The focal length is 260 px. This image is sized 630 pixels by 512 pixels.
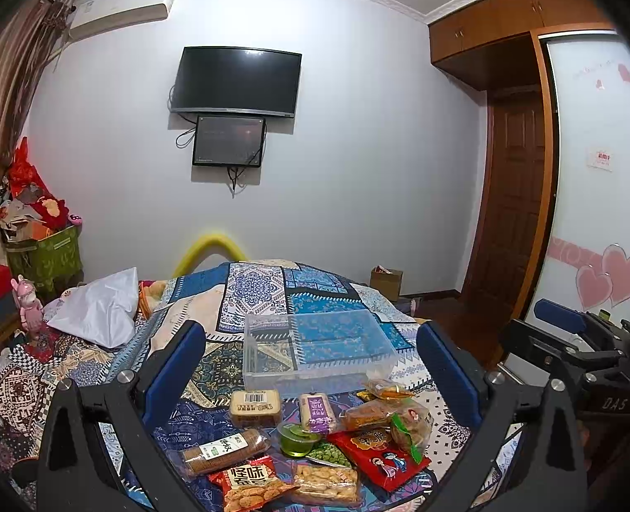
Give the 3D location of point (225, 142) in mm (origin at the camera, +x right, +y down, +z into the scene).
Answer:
(-486, -619, 1236)

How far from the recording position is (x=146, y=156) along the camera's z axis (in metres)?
1.18

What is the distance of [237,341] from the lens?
511 mm

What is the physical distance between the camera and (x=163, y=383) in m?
0.07

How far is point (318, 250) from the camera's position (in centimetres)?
168.1

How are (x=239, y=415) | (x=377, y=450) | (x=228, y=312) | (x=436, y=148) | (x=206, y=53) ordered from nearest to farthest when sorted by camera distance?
1. (x=377, y=450)
2. (x=239, y=415)
3. (x=228, y=312)
4. (x=206, y=53)
5. (x=436, y=148)

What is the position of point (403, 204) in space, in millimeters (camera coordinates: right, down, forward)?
(648, -376, 1761)

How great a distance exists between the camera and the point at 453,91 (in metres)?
1.58

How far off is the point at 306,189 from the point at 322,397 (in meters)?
1.34

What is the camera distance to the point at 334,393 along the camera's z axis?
0.39 metres

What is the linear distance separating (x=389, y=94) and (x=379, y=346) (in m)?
1.69

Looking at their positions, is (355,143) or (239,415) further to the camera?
(355,143)

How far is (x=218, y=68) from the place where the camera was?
1.07 metres

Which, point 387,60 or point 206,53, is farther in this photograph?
point 387,60

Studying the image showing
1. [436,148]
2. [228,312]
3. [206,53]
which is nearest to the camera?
[228,312]

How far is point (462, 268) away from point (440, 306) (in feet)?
1.47

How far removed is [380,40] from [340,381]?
203.8 centimetres

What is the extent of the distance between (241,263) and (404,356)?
561mm

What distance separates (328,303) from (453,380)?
0.62 metres

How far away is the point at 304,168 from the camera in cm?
148.9

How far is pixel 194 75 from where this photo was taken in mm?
1047

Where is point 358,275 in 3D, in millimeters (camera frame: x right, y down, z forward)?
(315, 139, 1835)

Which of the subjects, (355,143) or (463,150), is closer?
(355,143)
